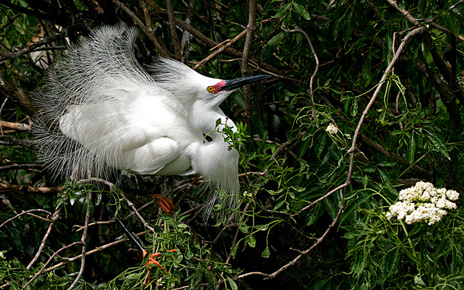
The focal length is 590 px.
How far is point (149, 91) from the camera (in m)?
1.196
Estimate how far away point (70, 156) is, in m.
1.216
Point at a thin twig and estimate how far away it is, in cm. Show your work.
Location: (382, 83)
Edge pixels: (348, 152), (421, 26)
Size in pixels = √((421 - 348)² + (152 - 26)²) = 146 px
Physical size ≈ 22.0 cm
Depth = focal length · physical size / size in pixels = 590 · 22.0 / 146 = 88.9 cm
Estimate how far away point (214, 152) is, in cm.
112.5
